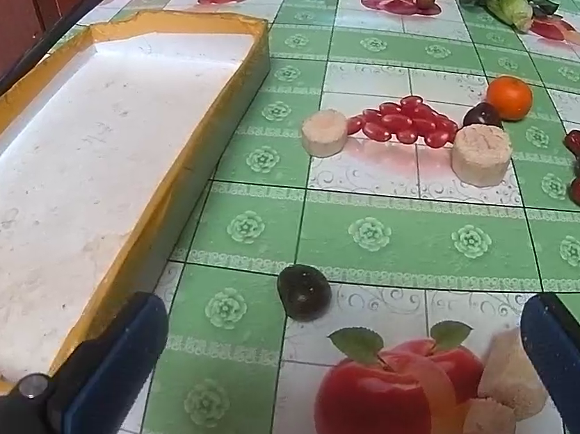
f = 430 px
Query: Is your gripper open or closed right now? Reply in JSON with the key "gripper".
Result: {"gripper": "open"}
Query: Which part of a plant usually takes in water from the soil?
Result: The roots
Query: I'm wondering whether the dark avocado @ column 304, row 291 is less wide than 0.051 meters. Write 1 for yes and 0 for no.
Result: 1
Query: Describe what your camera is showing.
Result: A table covered with a green and white fruit-patterned cloth holds a white tray with a yellow rim, along with an orange fruit, dark rounded items and pale chunky pieces.
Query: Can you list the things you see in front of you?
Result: Tray, dark round items, orange fruit, pale chunks, patterned tablecloth
